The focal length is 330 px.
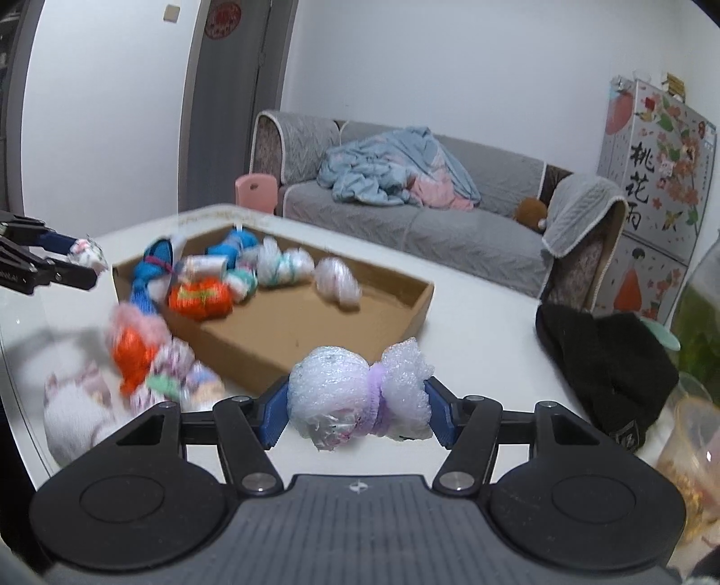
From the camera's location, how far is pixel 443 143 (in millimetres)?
1619

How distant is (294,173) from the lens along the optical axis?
4.901 ft

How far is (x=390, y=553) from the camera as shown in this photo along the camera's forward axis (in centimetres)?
3.9

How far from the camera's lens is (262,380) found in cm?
24.9

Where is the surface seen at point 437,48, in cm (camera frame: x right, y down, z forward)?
(46.2, -149.1, 146.8)

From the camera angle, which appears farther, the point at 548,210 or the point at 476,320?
the point at 548,210

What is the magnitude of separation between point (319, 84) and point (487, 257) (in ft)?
5.259

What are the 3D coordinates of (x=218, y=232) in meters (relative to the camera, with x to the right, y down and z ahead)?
(-0.207, -0.111, 0.464)

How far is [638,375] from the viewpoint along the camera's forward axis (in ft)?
0.823

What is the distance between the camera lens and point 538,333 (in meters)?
0.412

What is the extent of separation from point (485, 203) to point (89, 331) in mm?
1711

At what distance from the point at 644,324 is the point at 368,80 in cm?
201.0

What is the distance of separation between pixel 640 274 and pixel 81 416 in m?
1.714

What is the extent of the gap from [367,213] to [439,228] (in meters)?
0.295

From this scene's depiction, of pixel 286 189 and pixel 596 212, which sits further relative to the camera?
pixel 286 189

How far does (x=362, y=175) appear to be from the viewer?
54.84 inches

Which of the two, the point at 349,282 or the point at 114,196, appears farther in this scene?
the point at 114,196

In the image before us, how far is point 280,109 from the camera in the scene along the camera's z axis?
1.963 m

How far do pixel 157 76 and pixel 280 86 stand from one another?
3.238ft

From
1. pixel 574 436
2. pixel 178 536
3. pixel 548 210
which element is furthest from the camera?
pixel 548 210

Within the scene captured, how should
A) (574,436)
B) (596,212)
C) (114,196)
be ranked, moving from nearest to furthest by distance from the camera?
(574,436) → (596,212) → (114,196)

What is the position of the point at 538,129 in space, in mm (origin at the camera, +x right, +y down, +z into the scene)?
(983, -962, 1437)

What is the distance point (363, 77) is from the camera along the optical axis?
5.607 ft
